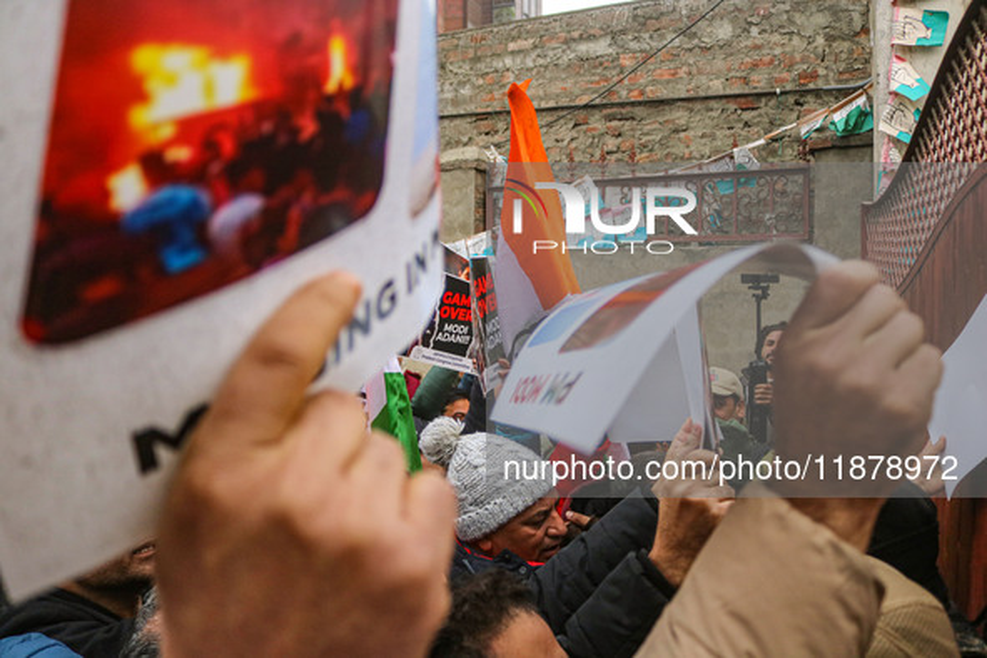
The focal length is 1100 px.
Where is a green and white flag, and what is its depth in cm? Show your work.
Location: (393, 411)
Endpoints: (381, 371), (413, 471)
Size in pixels = sqrt((413 - 381)**2 + (471 - 371)**2) = 105 px
Actual size ~ 27.7 cm
Distance from the camera = focal length * actual size / size in pixels = 1100 * 27.7 / 105 = 290.2 cm
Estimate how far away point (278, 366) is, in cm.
84.7
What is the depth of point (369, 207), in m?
0.934
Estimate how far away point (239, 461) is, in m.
0.828
